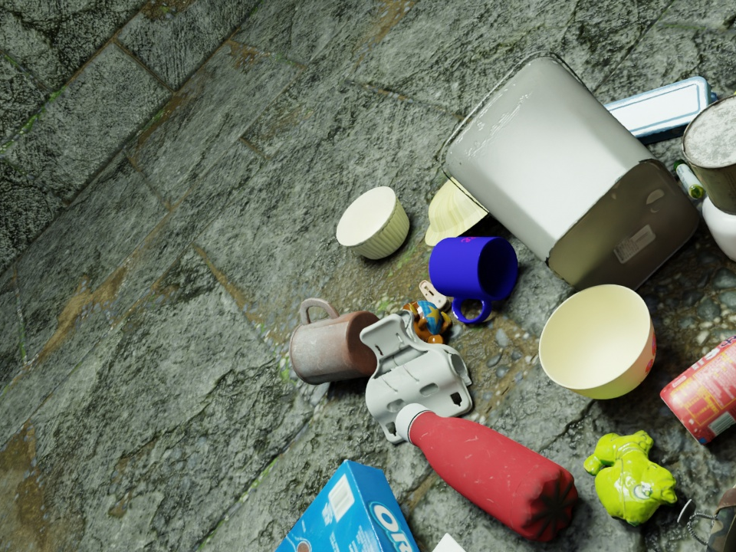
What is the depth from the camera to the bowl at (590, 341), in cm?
70.9
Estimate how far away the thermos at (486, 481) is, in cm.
72.9
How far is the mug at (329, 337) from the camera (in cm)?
94.8
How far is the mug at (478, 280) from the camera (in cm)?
89.8
